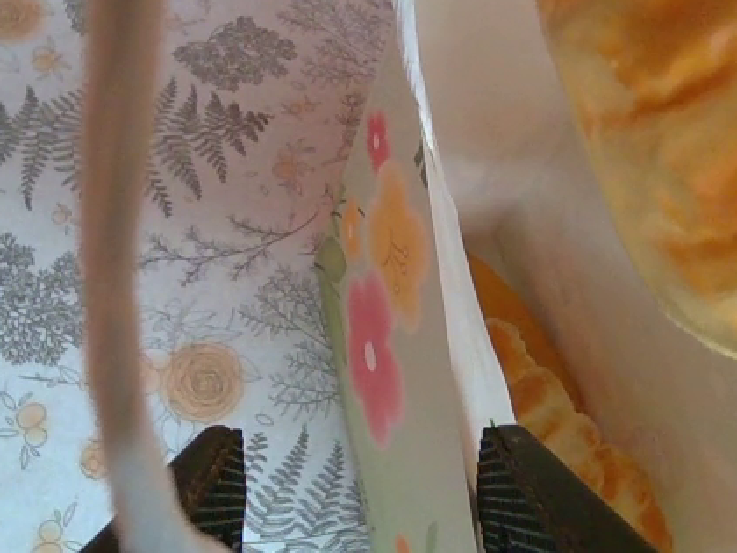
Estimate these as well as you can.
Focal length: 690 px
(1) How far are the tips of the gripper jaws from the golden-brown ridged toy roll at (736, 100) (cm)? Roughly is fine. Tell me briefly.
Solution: Around 8 centimetres to the golden-brown ridged toy roll at (736, 100).
